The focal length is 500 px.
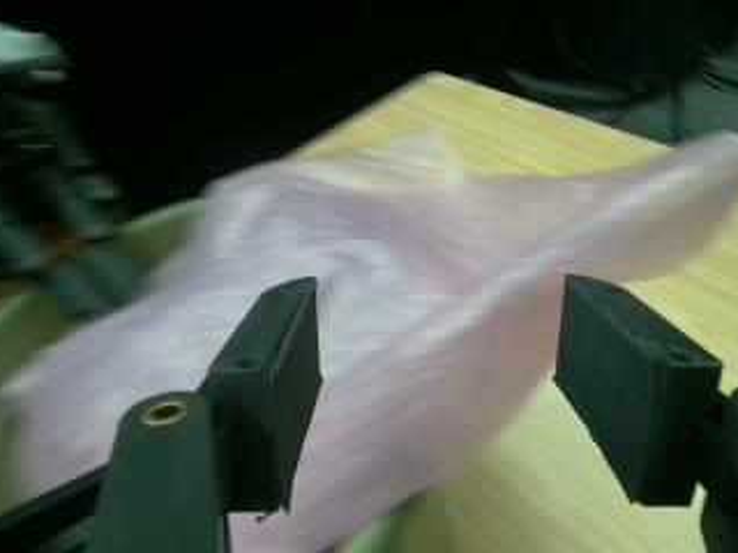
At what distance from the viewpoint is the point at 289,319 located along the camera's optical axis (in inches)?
3.37

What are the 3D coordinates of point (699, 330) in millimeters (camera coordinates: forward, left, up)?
(350, -241, -40)

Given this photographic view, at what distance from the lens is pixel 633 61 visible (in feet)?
5.055

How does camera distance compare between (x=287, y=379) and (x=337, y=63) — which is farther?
(x=337, y=63)

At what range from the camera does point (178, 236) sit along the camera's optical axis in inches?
10.45

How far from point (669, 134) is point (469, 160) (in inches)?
51.62

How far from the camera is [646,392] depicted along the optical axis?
0.070 metres

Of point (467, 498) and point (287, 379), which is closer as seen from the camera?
point (287, 379)

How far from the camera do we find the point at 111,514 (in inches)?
2.00

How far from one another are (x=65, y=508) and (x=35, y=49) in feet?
0.771

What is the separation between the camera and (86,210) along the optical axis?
0.243m

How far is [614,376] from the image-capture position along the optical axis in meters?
0.079

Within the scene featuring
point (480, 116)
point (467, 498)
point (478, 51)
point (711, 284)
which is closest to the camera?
point (467, 498)

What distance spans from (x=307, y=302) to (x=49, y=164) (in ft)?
0.706

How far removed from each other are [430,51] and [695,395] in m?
1.727

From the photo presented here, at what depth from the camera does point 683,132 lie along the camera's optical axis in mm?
1512

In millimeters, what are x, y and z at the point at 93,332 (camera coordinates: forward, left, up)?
(219, 117, -24)
